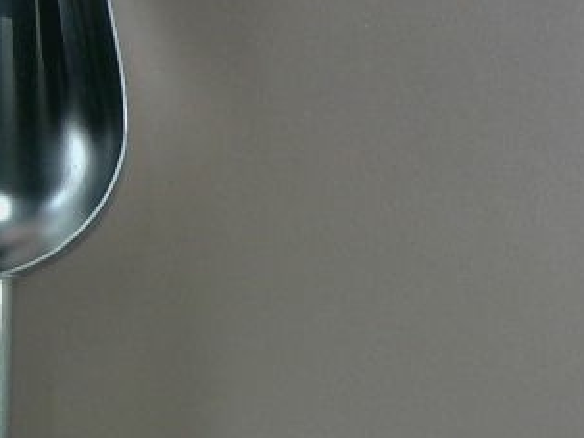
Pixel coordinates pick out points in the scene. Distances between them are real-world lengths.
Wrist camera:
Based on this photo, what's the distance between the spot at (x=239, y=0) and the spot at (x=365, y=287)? I'd say 0.118 m.
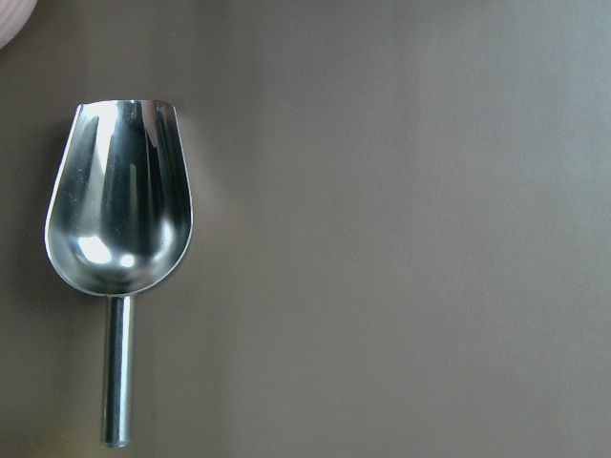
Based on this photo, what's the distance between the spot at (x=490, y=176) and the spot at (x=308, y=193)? I'd say 0.142 m.
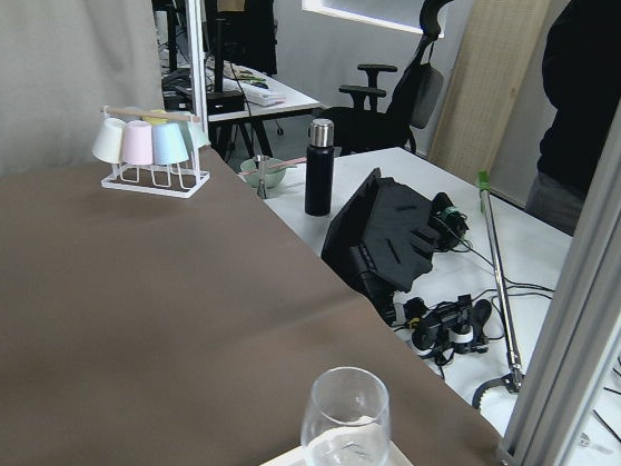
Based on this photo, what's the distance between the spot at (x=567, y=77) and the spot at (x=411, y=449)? I'd say 0.981 m.
